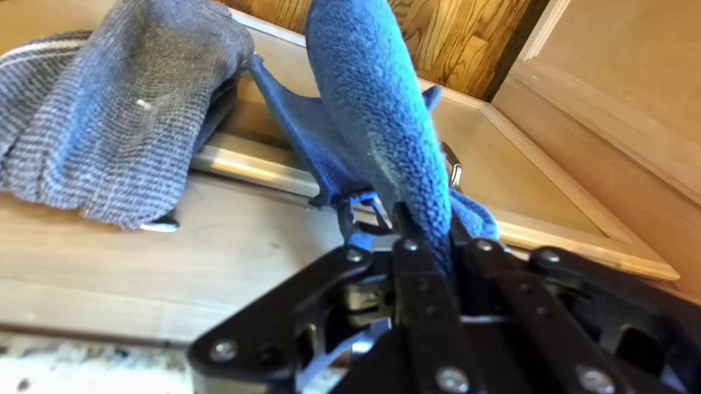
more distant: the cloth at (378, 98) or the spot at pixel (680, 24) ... spot at pixel (680, 24)
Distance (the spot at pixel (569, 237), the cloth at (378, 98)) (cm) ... 34.8
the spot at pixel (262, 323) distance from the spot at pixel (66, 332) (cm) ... 11.1
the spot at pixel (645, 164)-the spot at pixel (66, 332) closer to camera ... spot at pixel (66, 332)
